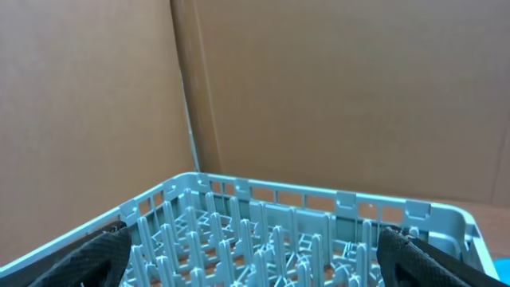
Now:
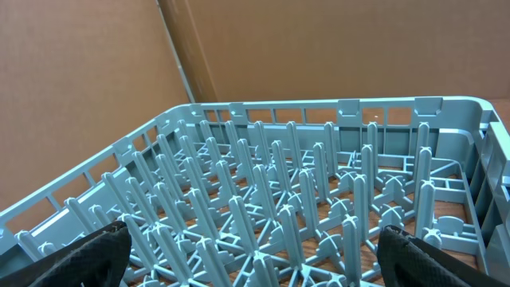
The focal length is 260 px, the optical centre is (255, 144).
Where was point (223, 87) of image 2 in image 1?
[228, 156]
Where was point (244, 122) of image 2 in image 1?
[247, 198]
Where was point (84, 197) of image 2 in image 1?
hidden
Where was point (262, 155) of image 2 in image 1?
[261, 233]
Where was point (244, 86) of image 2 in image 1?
[248, 158]
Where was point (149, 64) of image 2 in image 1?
[164, 128]
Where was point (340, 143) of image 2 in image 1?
[336, 231]
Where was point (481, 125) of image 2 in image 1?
[466, 237]
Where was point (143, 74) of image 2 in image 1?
[157, 137]
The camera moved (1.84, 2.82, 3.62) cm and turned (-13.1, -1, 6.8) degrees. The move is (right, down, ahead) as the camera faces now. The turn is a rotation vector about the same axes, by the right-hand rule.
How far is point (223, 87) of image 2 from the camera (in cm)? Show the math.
Same point in image 1: (228, 156)
Lens distortion: small
With the camera's turn undone = (228, 156) rotated by (13.1, 1, -6.8) degrees = (230, 99)
Disparity in y = 99 - 87 = 12 px
Pixels from centre = 99 - 144 = -45 px
Depth = (focal length × move down - pixels from centre × move ahead) / disparity = (260 × 2.82 - (-45) × 3.62) / 12 = (733.2 - (-162.9)) / 12 = 896.1 / 12 = 74.7 cm
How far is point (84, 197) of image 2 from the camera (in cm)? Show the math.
Same point in image 1: hidden, so can't triangulate
Depth ≈ 37.6 cm
